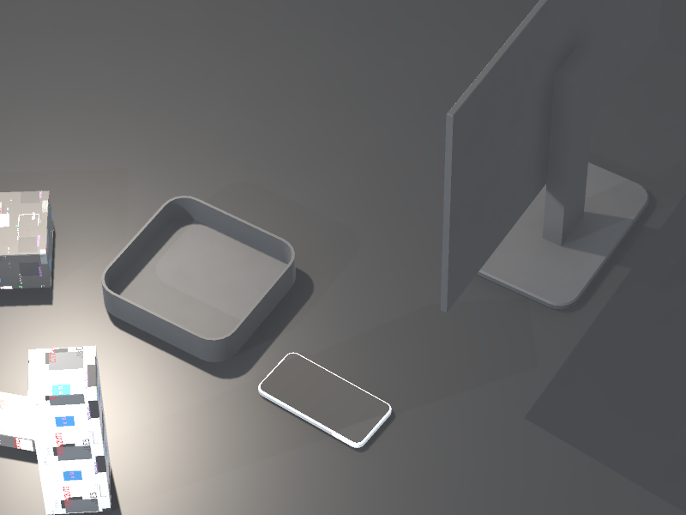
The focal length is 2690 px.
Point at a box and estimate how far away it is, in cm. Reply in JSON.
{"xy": [69, 429], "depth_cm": 280.4}
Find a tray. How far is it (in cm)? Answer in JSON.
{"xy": [199, 278], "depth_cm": 313.2}
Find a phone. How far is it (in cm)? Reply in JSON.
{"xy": [325, 400], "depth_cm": 300.5}
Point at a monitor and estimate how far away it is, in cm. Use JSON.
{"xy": [538, 154], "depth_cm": 302.3}
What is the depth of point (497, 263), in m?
3.13
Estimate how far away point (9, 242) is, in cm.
309.5
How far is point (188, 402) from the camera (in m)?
3.02
